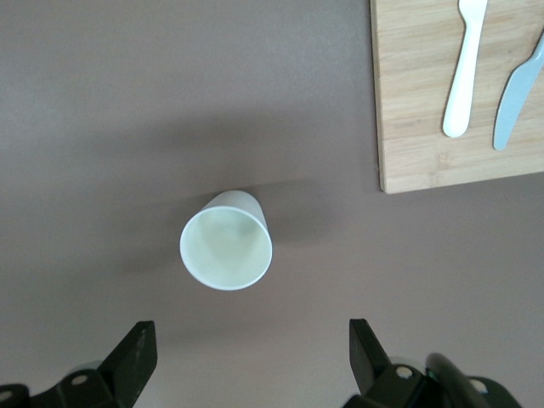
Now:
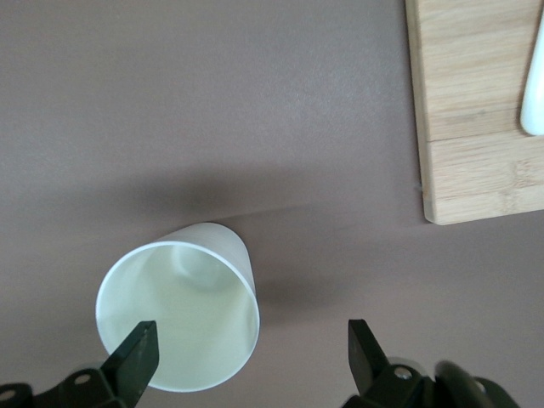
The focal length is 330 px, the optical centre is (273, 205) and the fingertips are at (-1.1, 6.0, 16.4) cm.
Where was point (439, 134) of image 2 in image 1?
[389, 135]
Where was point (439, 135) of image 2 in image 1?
[390, 135]
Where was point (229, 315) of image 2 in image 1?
[252, 248]
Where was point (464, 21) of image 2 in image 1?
[409, 60]
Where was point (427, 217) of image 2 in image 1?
[382, 187]
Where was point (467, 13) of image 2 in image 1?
[410, 54]
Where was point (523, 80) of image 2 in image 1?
[446, 100]
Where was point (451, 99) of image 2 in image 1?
[398, 111]
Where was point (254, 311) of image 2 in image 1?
[268, 244]
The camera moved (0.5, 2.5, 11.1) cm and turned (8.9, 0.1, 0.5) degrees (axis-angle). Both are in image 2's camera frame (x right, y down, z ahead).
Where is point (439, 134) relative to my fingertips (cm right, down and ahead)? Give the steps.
Same point in image 1: (389, 135)
Lens distortion: small
With the camera's turn undone = (389, 135) rotated by (-8.9, -0.1, -0.5) degrees = (386, 186)
Shift in x = 386 - 439 = -53 px
Pixels from centre = 386 - 273 = 113 px
Depth = (focal length · move right - pixels from centre · move ahead) / shift = (330 · 0.5 - 113 · 11.1) / (-53) = (165 - 1254.3) / (-53) = -1089.3 / (-53) = 20.6 cm
Right of the camera = (x - centre x) · depth / focal length = (439 - 273) · 20.6 / 330 = 10.4 cm
Down from the camera = (y - centre y) · depth / focal length = (134 - 205) · 20.6 / 330 = -4.4 cm
From the fingertips = (right, down, depth) - fingertips = (10.4, -4.4, 20.6) - (-1.1, 6.0, 16.4) = (11.5, -10.4, 4.2) cm
Between the fingers? no
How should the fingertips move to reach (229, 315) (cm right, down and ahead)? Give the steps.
Same point in image 1: (252, 248)
Lens distortion: small
With the camera's turn undone = (252, 248) rotated by (-8.9, -0.1, -0.5) degrees = (251, 302)
Shift in x = 251 - 229 = 22 px
Pixels from centre = 251 - 273 = -22 px
Depth = (focal length · move right - pixels from centre · move ahead) / shift = (330 · 0.5 - (-22) · 11.1) / 22 = (165 - (-244.2)) / 22 = 409.2 / 22 = 18.6 cm
Right of the camera = (x - centre x) · depth / focal length = (229 - 273) · 18.6 / 330 = -2.5 cm
Down from the camera = (y - centre y) · depth / focal length = (315 - 205) · 18.6 / 330 = 6.2 cm
From the fingertips = (right, down, depth) - fingertips = (-2.5, 6.2, 18.6) - (-1.1, 6.0, 16.4) = (-1.4, 0.2, 2.2) cm
Between the fingers? no
